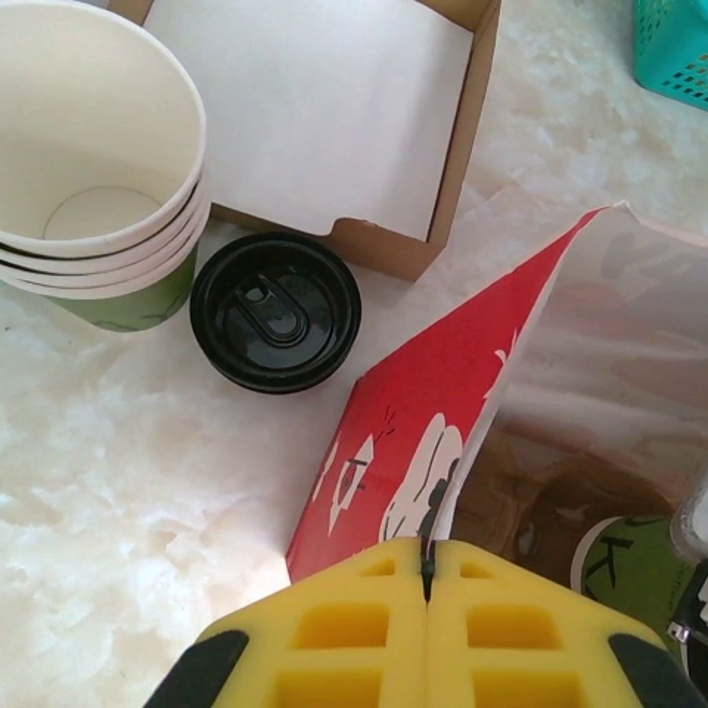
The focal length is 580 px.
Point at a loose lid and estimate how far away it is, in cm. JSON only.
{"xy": [275, 310], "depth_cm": 32.7}
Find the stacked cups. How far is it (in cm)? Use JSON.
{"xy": [80, 162], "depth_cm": 25.5}
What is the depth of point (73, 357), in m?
0.308
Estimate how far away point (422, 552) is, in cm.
8.5
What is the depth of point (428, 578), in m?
0.078
